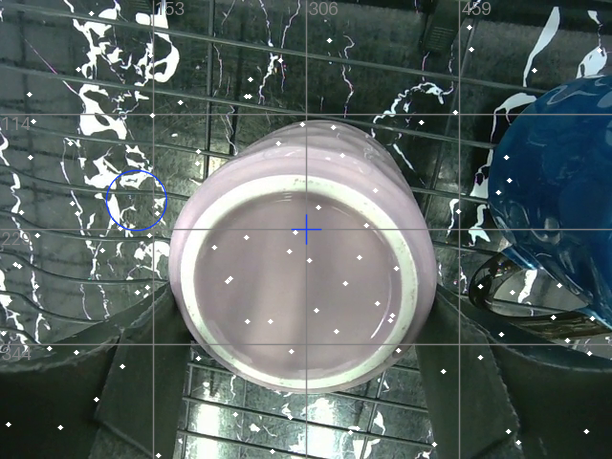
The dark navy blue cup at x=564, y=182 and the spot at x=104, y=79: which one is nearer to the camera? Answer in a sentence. Out of the dark navy blue cup at x=564, y=182 and the spot at x=104, y=79, closest to the camera is the dark navy blue cup at x=564, y=182.
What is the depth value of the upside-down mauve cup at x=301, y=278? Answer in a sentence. As far as I can tell, the upside-down mauve cup at x=301, y=278 is 4.3 inches from the camera.
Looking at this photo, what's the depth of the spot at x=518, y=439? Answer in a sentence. Looking through the camera, the spot at x=518, y=439 is about 2.8 inches away.
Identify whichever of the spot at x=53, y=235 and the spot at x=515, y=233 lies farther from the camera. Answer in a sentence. Of the spot at x=53, y=235 and the spot at x=515, y=233, the more distant from the viewpoint is the spot at x=53, y=235.
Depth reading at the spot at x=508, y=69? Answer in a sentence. The distance between the lens and the spot at x=508, y=69 is 7.2 inches.
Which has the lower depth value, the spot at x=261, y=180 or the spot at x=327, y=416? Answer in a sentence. Of the spot at x=261, y=180 and the spot at x=327, y=416, the one in front from the camera's view is the spot at x=261, y=180.
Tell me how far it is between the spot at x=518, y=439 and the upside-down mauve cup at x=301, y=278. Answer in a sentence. distance from the spot at x=518, y=439 to the upside-down mauve cup at x=301, y=278 is roughly 2.5 inches
